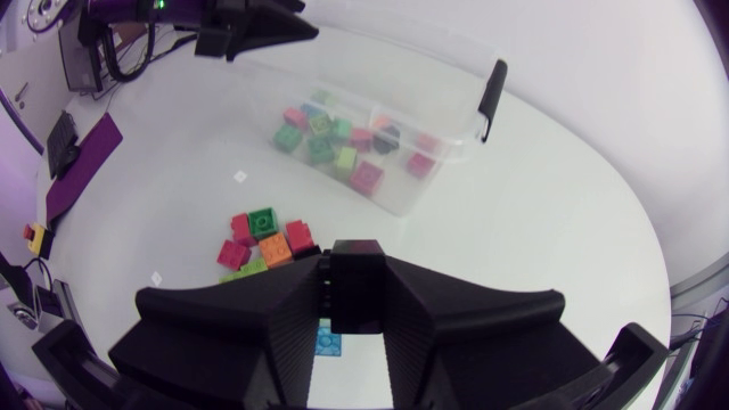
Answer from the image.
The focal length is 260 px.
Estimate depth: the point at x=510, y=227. 12 in
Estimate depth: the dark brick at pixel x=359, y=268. 3 in
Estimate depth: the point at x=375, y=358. 9 in
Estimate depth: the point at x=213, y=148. 15 in
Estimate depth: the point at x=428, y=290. 2 in
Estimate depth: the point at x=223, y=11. 5 in
